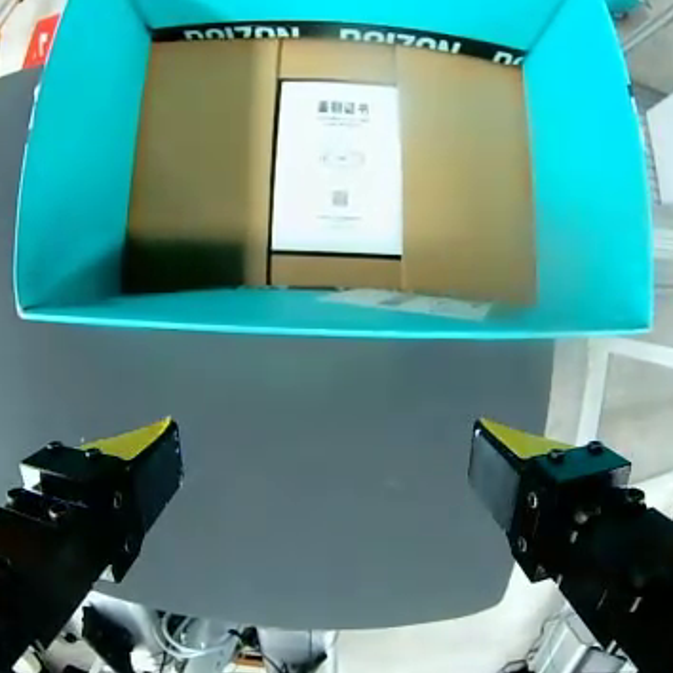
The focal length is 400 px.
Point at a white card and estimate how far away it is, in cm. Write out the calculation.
Pixel: (337, 189)
Endpoints: (277, 165), (400, 170)
Apparent size = √((400 - 277)² + (170 - 165)²) = 123 px
Actual size ≈ 11.1 cm
Depth = focal length × actual size / apparent size = 400 × 11.1 / 123 = 36.1 cm
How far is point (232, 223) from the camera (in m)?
0.344
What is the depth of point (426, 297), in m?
0.325
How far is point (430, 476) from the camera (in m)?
0.353
